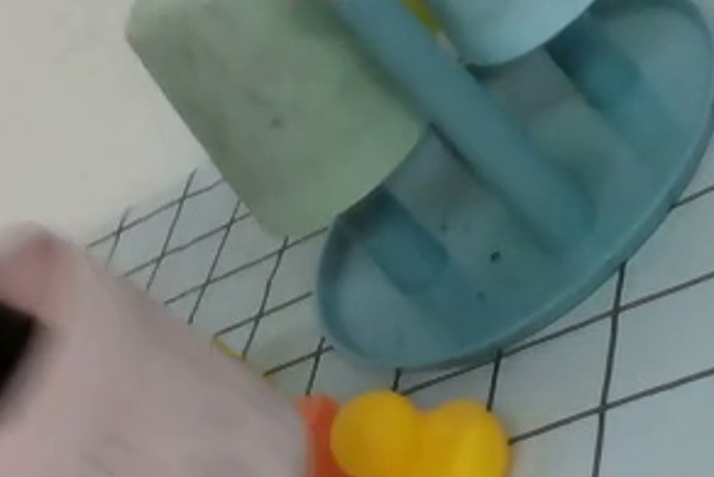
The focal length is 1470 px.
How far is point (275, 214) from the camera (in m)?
0.45
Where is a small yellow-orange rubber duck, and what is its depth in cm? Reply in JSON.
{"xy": [436, 465], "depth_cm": 39.0}
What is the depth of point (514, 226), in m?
0.47
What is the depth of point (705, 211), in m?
0.42
